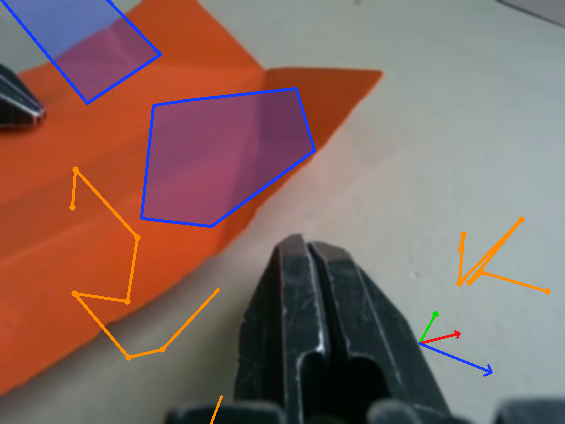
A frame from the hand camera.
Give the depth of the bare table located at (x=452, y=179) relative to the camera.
about 13.2 cm
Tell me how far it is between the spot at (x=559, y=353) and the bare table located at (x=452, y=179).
about 6.2 cm
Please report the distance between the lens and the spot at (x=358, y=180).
about 13.2 cm
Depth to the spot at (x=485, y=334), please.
about 10.0 cm
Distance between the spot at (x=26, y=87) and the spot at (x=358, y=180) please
about 15.1 cm
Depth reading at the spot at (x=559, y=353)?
about 9.7 cm
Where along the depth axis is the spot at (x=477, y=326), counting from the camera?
about 10.2 cm
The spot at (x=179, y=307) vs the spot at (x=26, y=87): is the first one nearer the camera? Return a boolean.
true
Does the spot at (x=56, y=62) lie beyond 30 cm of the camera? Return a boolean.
false
